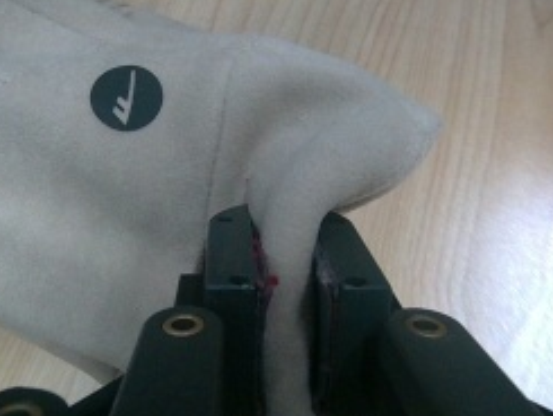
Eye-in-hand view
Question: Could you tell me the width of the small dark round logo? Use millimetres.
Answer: 18 mm

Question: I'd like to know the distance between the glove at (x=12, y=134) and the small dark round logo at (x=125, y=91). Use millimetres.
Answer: 29 mm

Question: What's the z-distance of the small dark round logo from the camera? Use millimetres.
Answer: 122 mm

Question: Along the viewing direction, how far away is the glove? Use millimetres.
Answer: 119 mm

